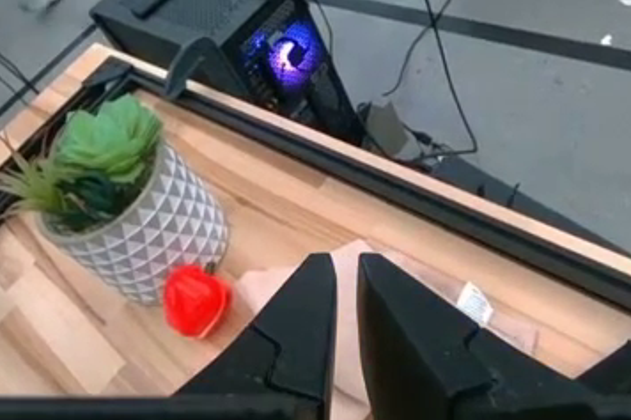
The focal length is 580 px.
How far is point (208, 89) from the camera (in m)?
0.73
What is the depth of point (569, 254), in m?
0.43
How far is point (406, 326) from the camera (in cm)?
7.8
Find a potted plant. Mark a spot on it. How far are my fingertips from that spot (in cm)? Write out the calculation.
Where the fingertips would meet: pixel (351, 277), depth ~ 10.9 cm
Potted plant: pixel (126, 208), depth ~ 46.9 cm
Ahead = object depth - fingertip depth = 46.9 - 10.9 = 36.0 cm
Right of the fingertips ~ -14.7 cm
Down from the fingertips ~ 0.6 cm
Total distance = sqrt(ahead**2 + right**2 + down**2) = sqrt(36.0**2 + (-14.7)**2 + 0.6**2) = 38.9 cm
